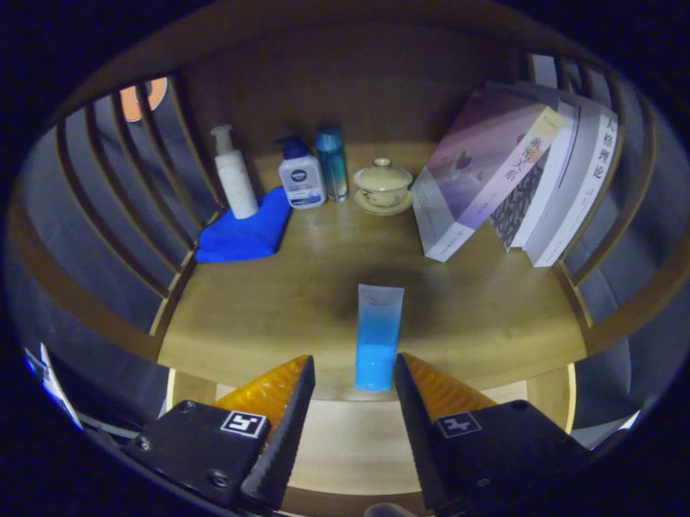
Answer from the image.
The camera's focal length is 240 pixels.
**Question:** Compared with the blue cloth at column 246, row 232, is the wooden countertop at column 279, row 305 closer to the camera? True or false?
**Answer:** True.

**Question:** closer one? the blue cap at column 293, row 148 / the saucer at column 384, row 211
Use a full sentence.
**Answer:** Comparing how far the blue cap at column 293, row 148 and the saucer at column 384, row 211 are from the camera, the nearer is the blue cap.

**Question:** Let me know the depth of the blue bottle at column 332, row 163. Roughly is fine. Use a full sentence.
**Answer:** Looking through the camera, the blue bottle at column 332, row 163 is about 32 centimeters away.

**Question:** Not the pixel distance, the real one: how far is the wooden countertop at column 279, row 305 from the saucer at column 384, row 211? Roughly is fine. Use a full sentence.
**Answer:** Between the wooden countertop at column 279, row 305 and the saucer at column 384, row 211, the distance is 20 centimeters.

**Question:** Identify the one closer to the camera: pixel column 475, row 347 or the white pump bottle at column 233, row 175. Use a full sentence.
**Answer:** Depth-wise, of pixel column 475, row 347 and the white pump bottle at column 233, row 175, the nearer is pixel column 475, row 347.

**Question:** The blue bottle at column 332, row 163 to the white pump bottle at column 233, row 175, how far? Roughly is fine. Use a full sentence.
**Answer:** The direct distance between the blue bottle at column 332, row 163 and the white pump bottle at column 233, row 175 works out to 15 centimeters.

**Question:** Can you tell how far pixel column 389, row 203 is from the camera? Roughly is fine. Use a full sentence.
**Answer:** From the viewpoint of this photo, pixel column 389, row 203 is 32 centimeters away.

